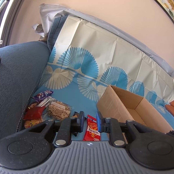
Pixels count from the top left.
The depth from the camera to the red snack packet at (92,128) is 33.7 centimeters.
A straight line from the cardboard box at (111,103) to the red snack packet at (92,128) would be 12.9 centimeters long.
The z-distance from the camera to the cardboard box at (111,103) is 39.5 centimeters.
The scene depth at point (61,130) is 7.5 centimeters.
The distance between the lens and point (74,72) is 54.9 centimeters.
